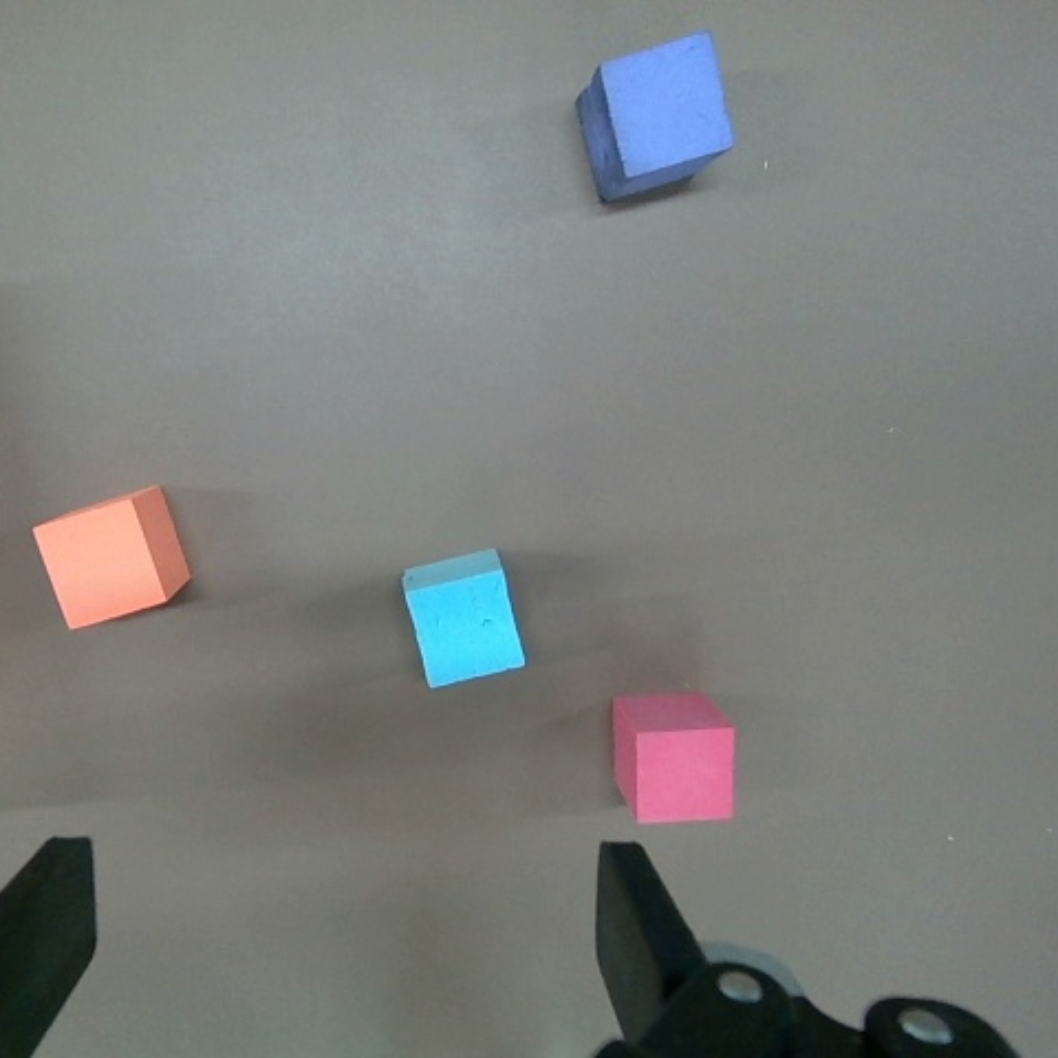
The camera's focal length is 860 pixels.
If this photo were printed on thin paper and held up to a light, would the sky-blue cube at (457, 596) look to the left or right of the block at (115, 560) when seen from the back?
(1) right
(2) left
2
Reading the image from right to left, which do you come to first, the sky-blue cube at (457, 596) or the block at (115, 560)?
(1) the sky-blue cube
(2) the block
1
